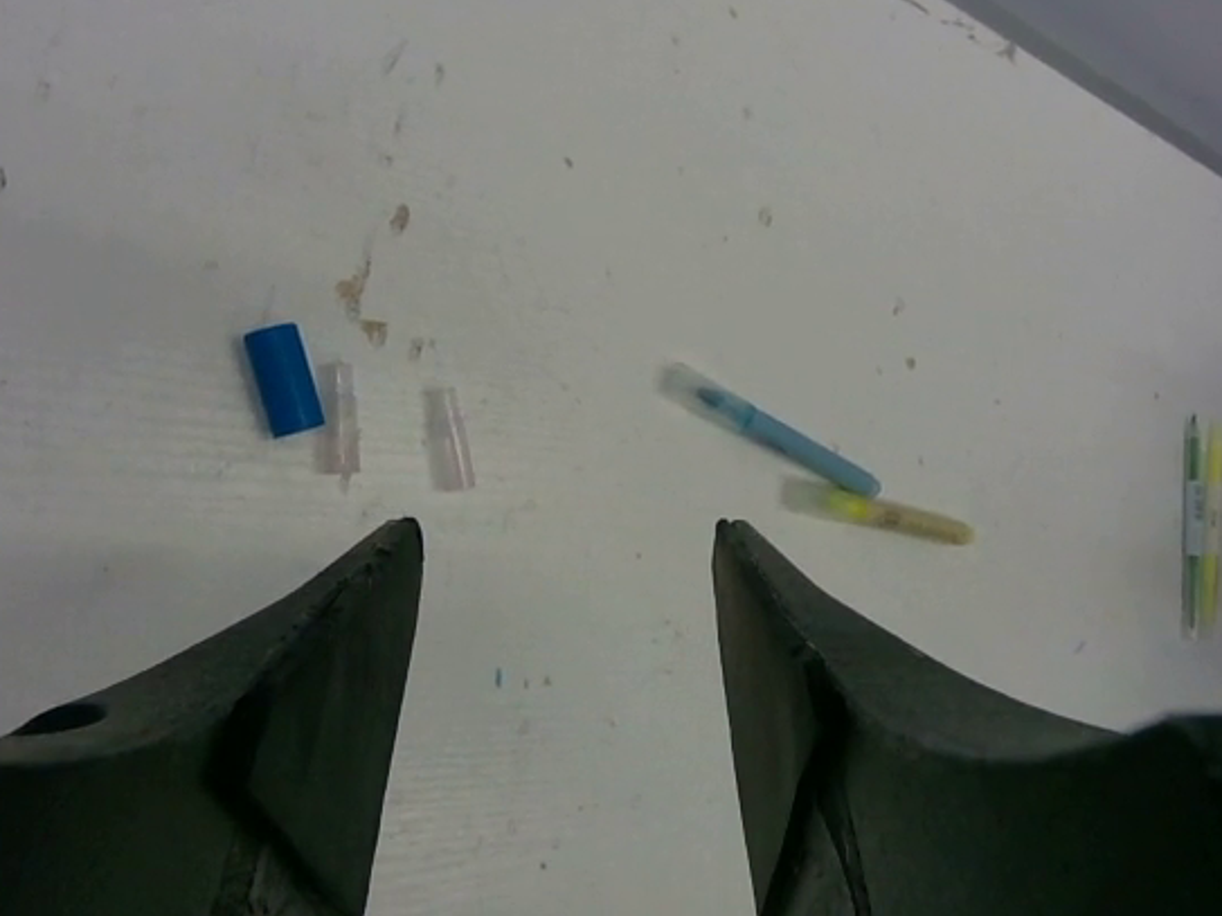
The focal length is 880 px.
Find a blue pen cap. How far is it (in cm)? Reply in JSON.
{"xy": [277, 347], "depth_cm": 24.4}
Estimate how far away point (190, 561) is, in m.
0.24
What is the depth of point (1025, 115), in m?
0.51
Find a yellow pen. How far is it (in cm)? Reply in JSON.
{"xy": [806, 496], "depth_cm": 37.2}
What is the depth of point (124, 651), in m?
0.23
